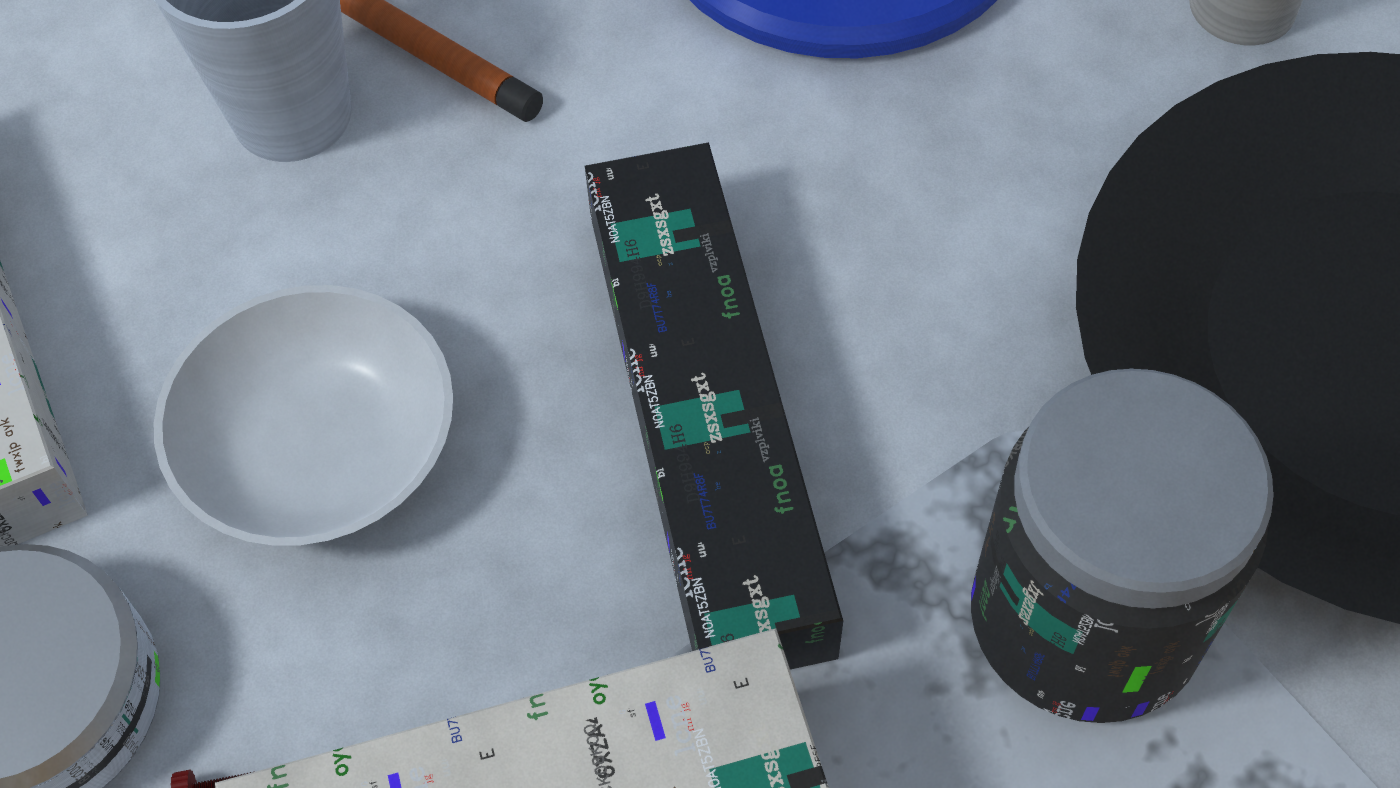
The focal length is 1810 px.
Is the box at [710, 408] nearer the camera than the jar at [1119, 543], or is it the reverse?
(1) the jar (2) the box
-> (1) the jar
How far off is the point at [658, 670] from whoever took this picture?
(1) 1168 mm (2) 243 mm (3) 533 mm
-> (3) 533 mm
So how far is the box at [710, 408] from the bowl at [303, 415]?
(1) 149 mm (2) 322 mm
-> (1) 149 mm
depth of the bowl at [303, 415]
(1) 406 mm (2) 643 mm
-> (2) 643 mm
